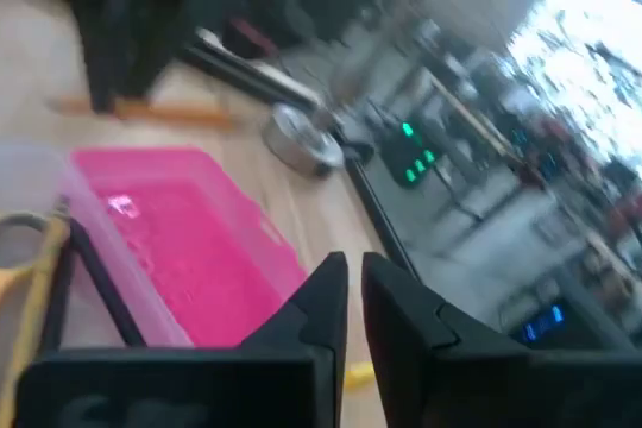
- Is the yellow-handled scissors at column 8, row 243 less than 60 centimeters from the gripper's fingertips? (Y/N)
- Y
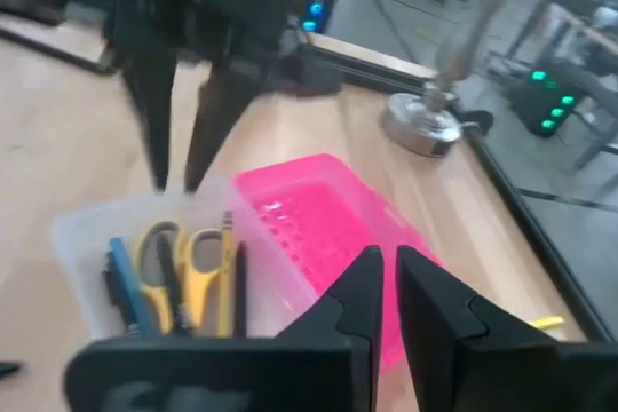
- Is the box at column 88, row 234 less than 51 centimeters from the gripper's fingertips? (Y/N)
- Y
